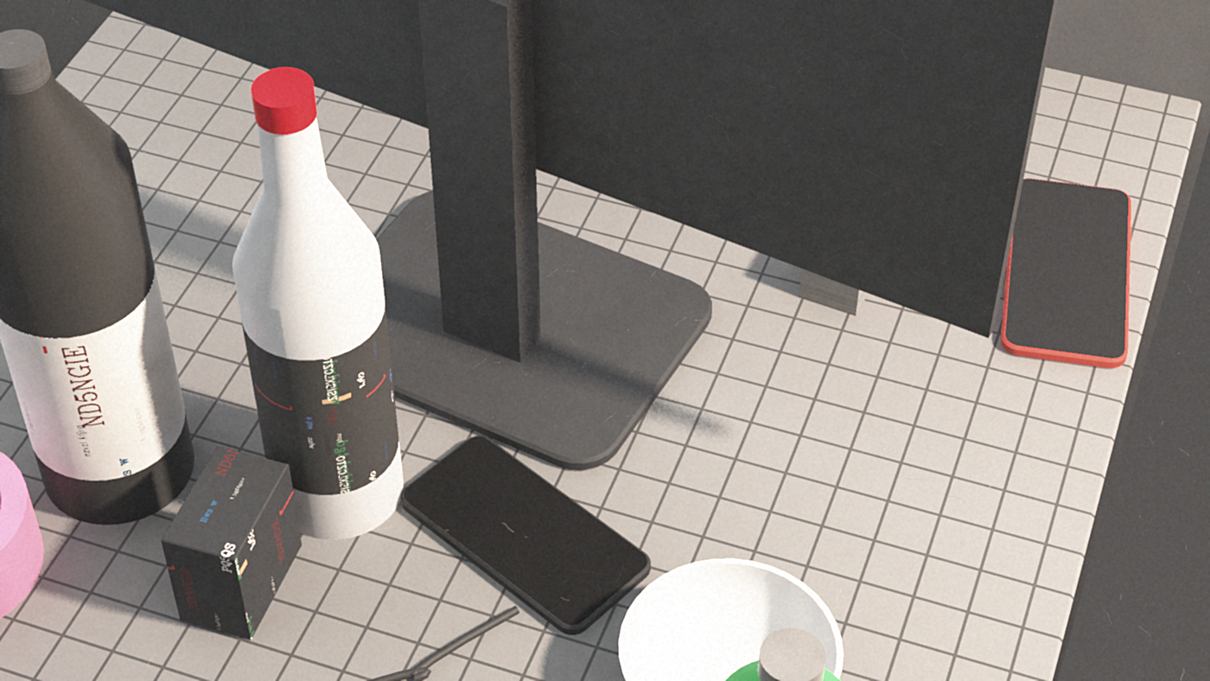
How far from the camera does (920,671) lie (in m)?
1.145

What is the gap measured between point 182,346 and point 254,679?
0.842 feet

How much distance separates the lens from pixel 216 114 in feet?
4.798

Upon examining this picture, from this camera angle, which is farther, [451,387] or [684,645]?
[451,387]

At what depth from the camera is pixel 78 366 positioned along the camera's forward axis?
1.117 meters

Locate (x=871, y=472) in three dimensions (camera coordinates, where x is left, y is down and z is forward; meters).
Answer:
(-0.156, 0.077, 1.242)

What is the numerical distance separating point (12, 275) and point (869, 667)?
49.6 centimetres

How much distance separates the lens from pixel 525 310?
49.78 inches

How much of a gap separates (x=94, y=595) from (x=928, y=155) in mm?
518

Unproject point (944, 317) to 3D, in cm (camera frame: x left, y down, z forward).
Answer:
(-18.0, -1.2, 112.1)

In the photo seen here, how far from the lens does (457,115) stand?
116.7cm

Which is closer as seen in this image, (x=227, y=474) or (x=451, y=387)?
(x=227, y=474)

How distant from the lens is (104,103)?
1.470m

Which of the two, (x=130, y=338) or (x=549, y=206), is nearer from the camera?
(x=130, y=338)

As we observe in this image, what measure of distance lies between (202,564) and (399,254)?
0.302m

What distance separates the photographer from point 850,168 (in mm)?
1085

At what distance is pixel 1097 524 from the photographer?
5.942 ft
